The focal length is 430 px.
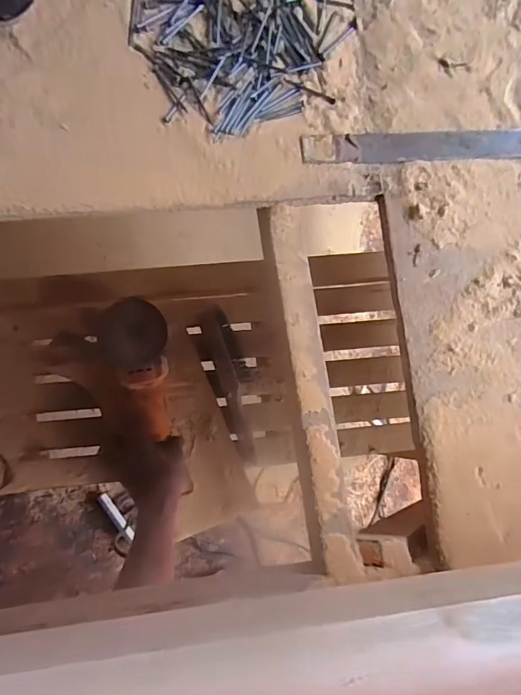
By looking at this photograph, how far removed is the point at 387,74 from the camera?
41.8 centimetres

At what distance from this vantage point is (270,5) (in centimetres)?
41.1

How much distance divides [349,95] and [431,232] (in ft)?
0.472

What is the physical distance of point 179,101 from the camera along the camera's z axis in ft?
1.246

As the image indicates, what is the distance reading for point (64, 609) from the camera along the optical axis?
313 mm

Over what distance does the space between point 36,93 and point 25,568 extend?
1.039 metres

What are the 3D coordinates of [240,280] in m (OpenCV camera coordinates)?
(-0.033, -0.099, 0.662)

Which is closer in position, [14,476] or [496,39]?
[496,39]

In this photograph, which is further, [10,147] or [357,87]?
[357,87]

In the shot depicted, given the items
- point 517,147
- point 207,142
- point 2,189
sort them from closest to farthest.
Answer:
point 2,189
point 207,142
point 517,147

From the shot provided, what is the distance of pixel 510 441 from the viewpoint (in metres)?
0.370

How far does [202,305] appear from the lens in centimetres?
66.1

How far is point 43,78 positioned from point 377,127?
0.948 feet

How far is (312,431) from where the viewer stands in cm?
35.8

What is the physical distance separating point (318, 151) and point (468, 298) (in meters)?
0.179

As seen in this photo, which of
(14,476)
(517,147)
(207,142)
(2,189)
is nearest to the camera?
(2,189)

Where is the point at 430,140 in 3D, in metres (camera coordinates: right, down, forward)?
(0.149, -0.183, 0.413)

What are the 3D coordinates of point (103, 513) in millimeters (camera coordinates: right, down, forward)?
(-388, 410, 1011)

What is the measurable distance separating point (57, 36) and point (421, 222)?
1.144 ft

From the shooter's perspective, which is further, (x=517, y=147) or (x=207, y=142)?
(x=517, y=147)

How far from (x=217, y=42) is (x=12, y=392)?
0.522 m

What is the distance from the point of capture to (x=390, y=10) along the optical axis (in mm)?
431

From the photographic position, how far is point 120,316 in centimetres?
54.8
